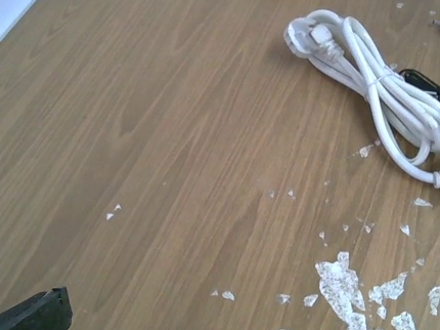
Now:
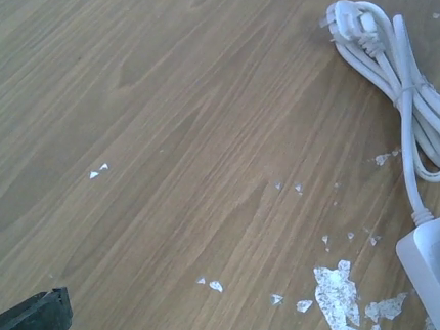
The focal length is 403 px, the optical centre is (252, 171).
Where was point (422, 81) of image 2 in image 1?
[386, 72]
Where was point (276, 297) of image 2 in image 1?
[284, 297]
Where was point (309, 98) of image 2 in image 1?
[290, 109]
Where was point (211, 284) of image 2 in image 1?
[223, 294]
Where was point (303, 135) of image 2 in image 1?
[289, 144]
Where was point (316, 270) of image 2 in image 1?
[318, 265]
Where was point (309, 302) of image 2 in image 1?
[315, 296]
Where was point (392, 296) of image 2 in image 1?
[393, 277]
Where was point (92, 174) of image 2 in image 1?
[108, 216]
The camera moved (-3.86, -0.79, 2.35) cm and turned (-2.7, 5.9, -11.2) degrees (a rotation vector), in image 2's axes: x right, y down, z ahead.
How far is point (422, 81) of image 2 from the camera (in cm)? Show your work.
In image 1: (386, 72)
Lens distortion: small
Without the rotation = (386, 72) rotated by (2.7, -5.9, 11.2) degrees = (361, 79)
Parallax in x = 361 - 422 = -61 px
Pixels from centre = 361 - 252 = 109 px
Depth = (focal length * move right - pixels from centre * move ahead) / parallax = (403 * (-3.86) - 109 * 2.35) / (-61) = (-1555.58 - 256.15) / (-61) = -1811.73 / (-61) = 29.7 cm
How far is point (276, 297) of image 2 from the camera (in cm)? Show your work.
In image 1: (284, 297)
Lens distortion: small
Without the rotation = (284, 297) rotated by (2.7, -5.9, 11.2) degrees = (220, 276)
Parallax in x = 220 - 276 = -56 px
Pixels from centre = 220 - 252 = -32 px
Depth = (focal length * move right - pixels from centre * move ahead) / parallax = (403 * (-3.86) - (-32) * 2.35) / (-56) = (-1555.58 - (-75.2)) / (-56) = -1480.38 / (-56) = 26.4 cm
